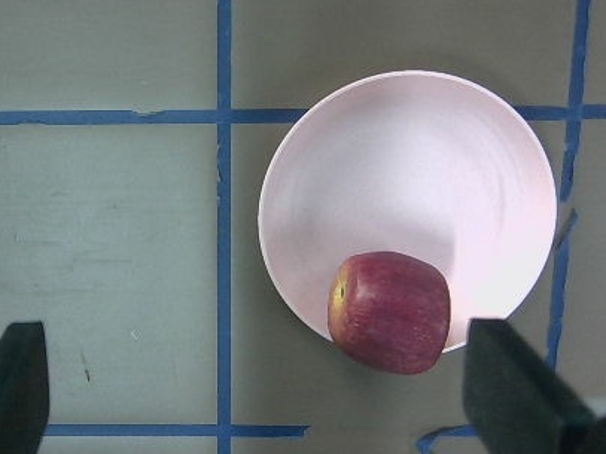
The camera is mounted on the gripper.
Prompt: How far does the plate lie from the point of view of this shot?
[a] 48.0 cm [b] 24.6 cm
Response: [a] 48.0 cm

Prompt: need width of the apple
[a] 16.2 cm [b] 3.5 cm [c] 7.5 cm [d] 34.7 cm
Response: [c] 7.5 cm

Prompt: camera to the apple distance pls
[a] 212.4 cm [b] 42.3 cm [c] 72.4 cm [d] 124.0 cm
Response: [b] 42.3 cm

